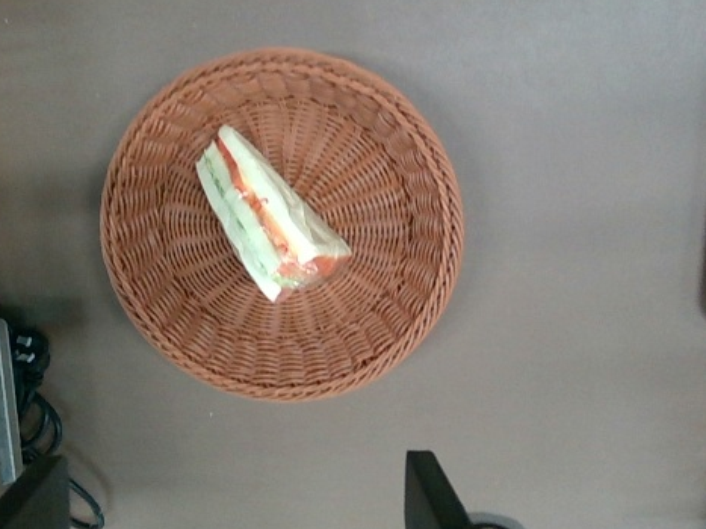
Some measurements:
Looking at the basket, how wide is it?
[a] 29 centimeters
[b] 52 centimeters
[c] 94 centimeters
[a]
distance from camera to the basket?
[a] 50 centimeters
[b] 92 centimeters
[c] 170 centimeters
[a]
